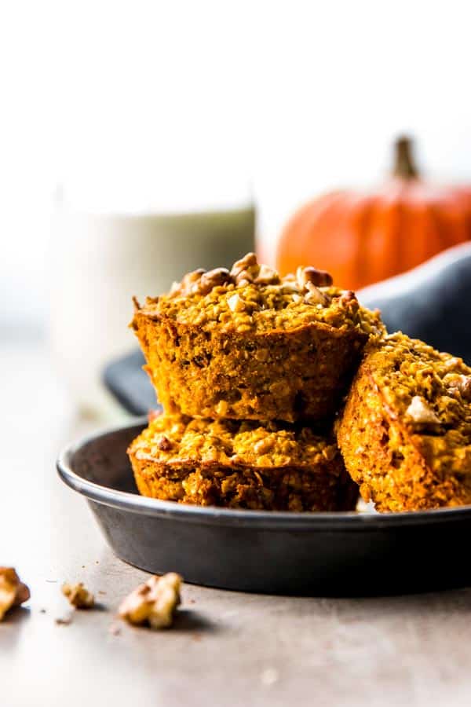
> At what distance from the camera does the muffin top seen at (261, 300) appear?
Approximately 47.7 cm
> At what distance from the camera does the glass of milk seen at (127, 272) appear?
Approximately 73.1 cm
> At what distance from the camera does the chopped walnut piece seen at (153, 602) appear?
Approximately 43.1 cm
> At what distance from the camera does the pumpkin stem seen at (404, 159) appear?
Approximately 95.7 cm
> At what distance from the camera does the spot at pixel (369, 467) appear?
Approximately 45.3 cm
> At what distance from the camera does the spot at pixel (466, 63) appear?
Approximately 99.4 cm
